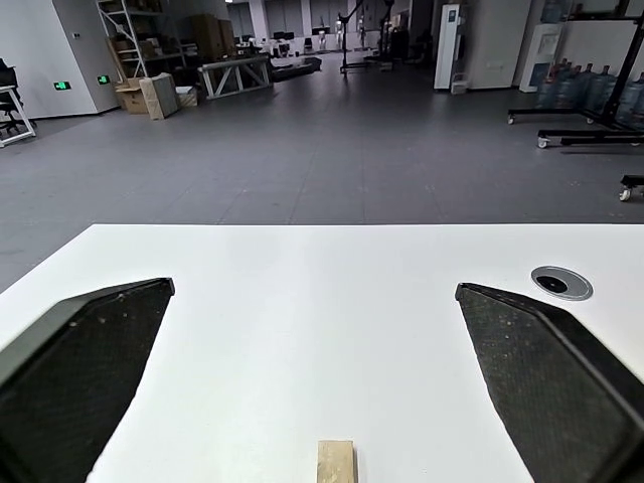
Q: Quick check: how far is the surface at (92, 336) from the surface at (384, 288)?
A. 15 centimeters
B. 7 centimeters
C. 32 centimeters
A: C
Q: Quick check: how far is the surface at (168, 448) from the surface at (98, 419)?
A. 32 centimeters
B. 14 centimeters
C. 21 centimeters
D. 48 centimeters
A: C
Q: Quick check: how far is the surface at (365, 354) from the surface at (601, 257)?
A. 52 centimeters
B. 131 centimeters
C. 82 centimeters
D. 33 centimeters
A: D
